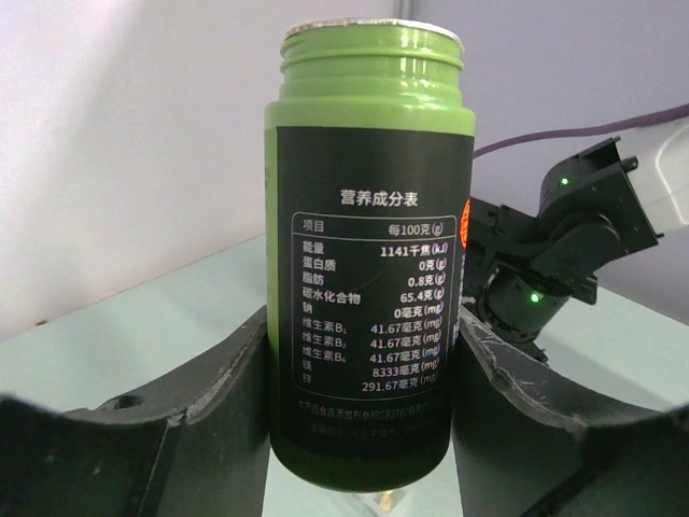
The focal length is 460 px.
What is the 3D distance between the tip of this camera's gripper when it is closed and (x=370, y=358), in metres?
0.052

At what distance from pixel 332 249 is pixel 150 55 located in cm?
59.1

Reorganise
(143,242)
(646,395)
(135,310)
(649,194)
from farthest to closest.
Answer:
(143,242) > (135,310) > (646,395) > (649,194)

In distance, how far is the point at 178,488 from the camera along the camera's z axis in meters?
0.065

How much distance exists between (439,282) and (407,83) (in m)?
0.041

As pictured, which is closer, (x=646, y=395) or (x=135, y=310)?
(x=646, y=395)

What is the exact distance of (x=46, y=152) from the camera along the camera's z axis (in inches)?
21.27

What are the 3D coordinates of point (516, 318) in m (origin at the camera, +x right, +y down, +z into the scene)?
(0.134, 0.047, 0.353)

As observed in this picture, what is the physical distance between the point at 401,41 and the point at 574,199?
0.246 m

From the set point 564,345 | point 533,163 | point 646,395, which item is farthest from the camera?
point 533,163

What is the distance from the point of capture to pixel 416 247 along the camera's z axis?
93 mm

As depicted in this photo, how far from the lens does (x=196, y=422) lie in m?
0.070

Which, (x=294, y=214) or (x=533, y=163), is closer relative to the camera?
(x=294, y=214)

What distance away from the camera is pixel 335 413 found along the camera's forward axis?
0.100m

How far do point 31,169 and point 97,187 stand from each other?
0.072m

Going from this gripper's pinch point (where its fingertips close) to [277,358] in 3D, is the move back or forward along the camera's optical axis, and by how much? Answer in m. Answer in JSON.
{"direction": "back", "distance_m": 0.040}

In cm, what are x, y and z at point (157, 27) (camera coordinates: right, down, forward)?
(-22.4, -27.9, 57.0)

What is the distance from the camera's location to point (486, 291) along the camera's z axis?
0.360 m

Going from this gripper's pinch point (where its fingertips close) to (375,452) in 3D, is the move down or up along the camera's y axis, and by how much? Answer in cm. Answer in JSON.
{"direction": "down", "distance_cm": 2.4}

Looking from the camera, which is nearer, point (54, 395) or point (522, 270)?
point (522, 270)

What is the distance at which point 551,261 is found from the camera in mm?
306

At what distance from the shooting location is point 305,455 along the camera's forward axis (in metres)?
0.105

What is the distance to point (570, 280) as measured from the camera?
0.310m

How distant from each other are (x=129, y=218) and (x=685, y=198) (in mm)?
617

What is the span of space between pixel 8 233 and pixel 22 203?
0.125 feet

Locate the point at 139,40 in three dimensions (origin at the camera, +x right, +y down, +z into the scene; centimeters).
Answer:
(-24.2, -25.9, 56.2)

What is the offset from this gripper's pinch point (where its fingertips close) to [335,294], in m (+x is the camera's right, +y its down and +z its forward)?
(-0.009, -0.012, -0.054)
